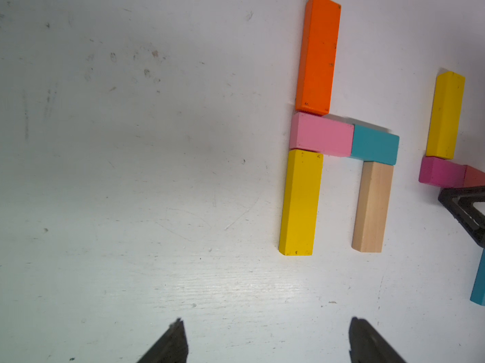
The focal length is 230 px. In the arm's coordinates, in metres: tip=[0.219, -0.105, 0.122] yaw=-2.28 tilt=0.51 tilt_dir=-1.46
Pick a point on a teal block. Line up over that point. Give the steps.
Teal block: at (374, 144)
Going straight down, the gripper lands at: (226, 250)
Error right in the image ≈ 0.144 m
Error up in the image ≈ 0.090 m
Image right, in the arm's axes = (cos(yaw), sin(yaw)) = (cos(-2.28), sin(-2.28)) = (-0.651, -0.759)
Image up, in the arm's axes = (-sin(yaw), cos(yaw)) = (0.759, -0.651)
Move = error right · image right + error up · image up = 0.144 · (-0.651, -0.759) + 0.090 · (0.759, -0.651) = (-0.025, -0.168) m
Target = tip + move = (0.219, -0.105) + (-0.025, -0.168) = (0.194, -0.273) m
Distance to move = √((-0.025)² + (-0.168)²) = 0.170 m
Lined up to begin with (within 0.02 m)? 0.170 ≥ 0.02, so no
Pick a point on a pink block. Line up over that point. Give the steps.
Pink block: at (317, 134)
Going straight down, the gripper lands at: (226, 250)
Error right in the image ≈ 0.078 m
Error up in the image ≈ 0.095 m
Image right, in the arm's axes = (cos(yaw), sin(yaw)) = (cos(-2.28), sin(-2.28)) = (-0.651, -0.759)
Image up, in the arm's axes = (-sin(yaw), cos(yaw)) = (0.759, -0.651)
Move = error right · image right + error up · image up = 0.078 · (-0.651, -0.759) + 0.095 · (0.759, -0.651) = (0.021, -0.121) m
Target = tip + move = (0.219, -0.105) + (0.021, -0.121) = (0.240, -0.226) m
Distance to move = √(0.021² + (-0.121)²) = 0.123 m
Lined up to begin with (within 0.02 m)? 0.123 ≥ 0.02, so no
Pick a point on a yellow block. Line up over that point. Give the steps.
Yellow block: at (297, 225)
Going straight down, the gripper lands at: (226, 250)
Error right in the image ≈ 0.060 m
Error up in the image ≈ 0.019 m
Image right, in the arm's axes = (cos(yaw), sin(yaw)) = (cos(-2.28), sin(-2.28)) = (-0.651, -0.759)
Image up, in the arm's axes = (-sin(yaw), cos(yaw)) = (0.759, -0.651)
Move = error right · image right + error up · image up = 0.060 · (-0.651, -0.759) + 0.019 · (0.759, -0.651) = (-0.025, -0.058) m
Target = tip + move = (0.219, -0.105) + (-0.025, -0.058) = (0.194, -0.163) m
Distance to move = √((-0.025)² + (-0.058)²) = 0.063 m
Lined up to begin with (within 0.02 m)? 0.063 ≥ 0.02, so no
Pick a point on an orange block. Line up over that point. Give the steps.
Orange block: at (315, 65)
Going straight down, the gripper lands at: (226, 250)
Error right in the image ≈ 0.076 m
Error up in the image ≈ 0.148 m
Image right, in the arm's axes = (cos(yaw), sin(yaw)) = (cos(-2.28), sin(-2.28)) = (-0.651, -0.759)
Image up, in the arm's axes = (-sin(yaw), cos(yaw)) = (0.759, -0.651)
Move = error right · image right + error up · image up = 0.076 · (-0.651, -0.759) + 0.148 · (0.759, -0.651) = (0.063, -0.154) m
Target = tip + move = (0.219, -0.105) + (0.063, -0.154) = (0.282, -0.259) m
Distance to move = √(0.063² + (-0.154)²) = 0.166 m
Lined up to begin with (within 0.02 m)? 0.166 ≥ 0.02, so no
